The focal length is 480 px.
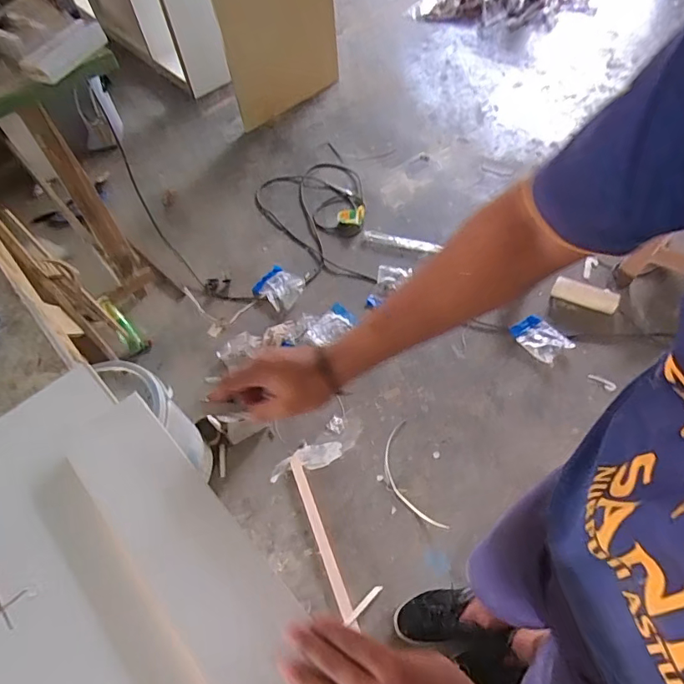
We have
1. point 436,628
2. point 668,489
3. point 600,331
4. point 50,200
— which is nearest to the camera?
point 668,489

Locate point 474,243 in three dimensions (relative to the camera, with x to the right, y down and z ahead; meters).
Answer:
(0.116, -0.086, 0.421)

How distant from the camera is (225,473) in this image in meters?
1.313

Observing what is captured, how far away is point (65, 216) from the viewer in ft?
6.790

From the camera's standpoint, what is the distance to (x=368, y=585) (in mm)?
1170

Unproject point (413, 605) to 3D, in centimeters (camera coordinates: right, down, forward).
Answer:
(17.1, 62.7, 111.2)

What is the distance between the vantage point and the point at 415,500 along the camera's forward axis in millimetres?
1277

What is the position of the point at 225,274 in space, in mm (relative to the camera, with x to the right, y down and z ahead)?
(-435, -253, 1786)

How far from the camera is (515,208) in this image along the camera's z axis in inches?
15.97

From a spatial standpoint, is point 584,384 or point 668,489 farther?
point 584,384

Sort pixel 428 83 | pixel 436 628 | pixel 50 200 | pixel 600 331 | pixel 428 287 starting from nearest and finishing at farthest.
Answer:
pixel 428 287 → pixel 436 628 → pixel 600 331 → pixel 50 200 → pixel 428 83

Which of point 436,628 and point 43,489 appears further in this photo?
point 436,628

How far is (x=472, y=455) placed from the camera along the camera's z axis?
1356 mm

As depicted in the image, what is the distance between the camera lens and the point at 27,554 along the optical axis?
444 mm

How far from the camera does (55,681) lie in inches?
15.32

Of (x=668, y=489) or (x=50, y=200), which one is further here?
(x=50, y=200)

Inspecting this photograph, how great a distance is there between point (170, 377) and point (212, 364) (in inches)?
5.80

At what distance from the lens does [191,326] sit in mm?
1662

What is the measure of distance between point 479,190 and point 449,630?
164.5 cm

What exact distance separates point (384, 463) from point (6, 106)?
1.198 meters

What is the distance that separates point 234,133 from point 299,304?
1.290 m

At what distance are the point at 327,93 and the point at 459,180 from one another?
2.632ft

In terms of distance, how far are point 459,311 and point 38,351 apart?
54.5cm
